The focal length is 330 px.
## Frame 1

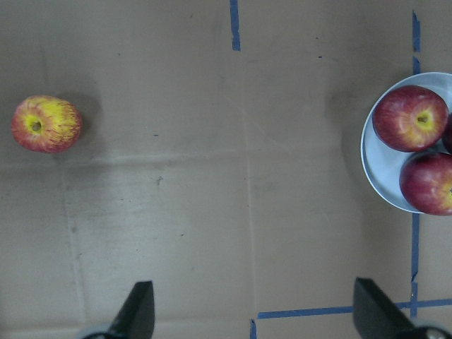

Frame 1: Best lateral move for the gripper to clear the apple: right.
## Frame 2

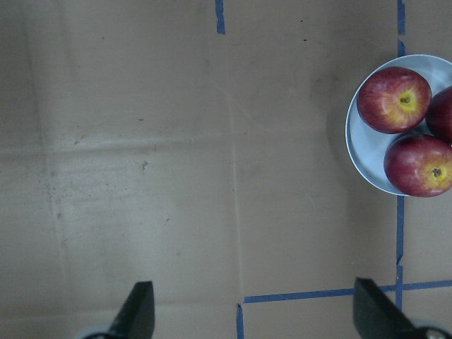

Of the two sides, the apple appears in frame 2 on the right.
